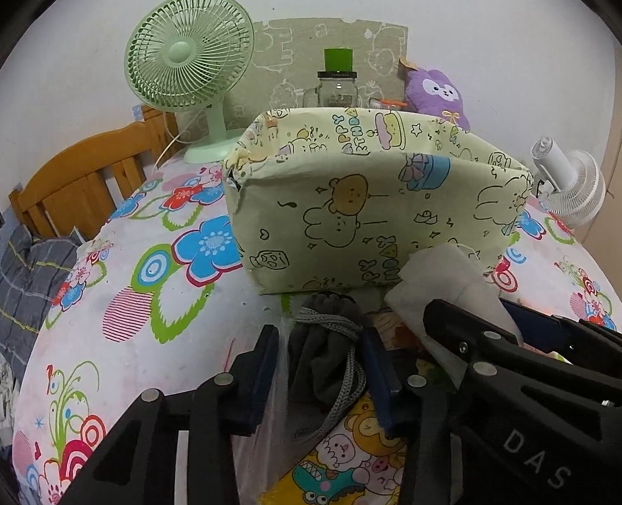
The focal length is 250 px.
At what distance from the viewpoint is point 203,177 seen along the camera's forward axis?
356 mm

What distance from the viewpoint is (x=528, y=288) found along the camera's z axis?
16.2 cm

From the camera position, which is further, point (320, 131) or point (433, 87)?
point (433, 87)

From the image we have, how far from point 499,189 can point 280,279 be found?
0.492 ft

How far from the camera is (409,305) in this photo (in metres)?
0.124

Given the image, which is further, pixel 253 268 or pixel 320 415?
pixel 253 268

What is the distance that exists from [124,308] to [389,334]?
209 mm

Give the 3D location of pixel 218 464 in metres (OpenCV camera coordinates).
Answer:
(-0.023, 0.049, 0.040)

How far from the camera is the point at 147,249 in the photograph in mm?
226

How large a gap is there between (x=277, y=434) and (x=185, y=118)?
0.651m

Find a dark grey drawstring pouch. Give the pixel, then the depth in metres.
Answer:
(325,350), 0.112 metres

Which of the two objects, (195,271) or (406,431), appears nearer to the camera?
(406,431)

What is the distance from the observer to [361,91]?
1.629 ft

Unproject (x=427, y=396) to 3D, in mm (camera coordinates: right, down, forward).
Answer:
(36, 44, 63)

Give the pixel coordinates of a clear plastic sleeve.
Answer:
(274, 395)

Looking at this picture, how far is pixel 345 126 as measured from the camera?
0.756ft

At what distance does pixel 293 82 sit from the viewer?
1.573ft

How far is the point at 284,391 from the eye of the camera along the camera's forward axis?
119mm

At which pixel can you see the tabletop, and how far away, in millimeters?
(160, 350), 143 millimeters

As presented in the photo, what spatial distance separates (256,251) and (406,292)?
8.6 cm

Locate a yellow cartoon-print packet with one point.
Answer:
(348, 460)
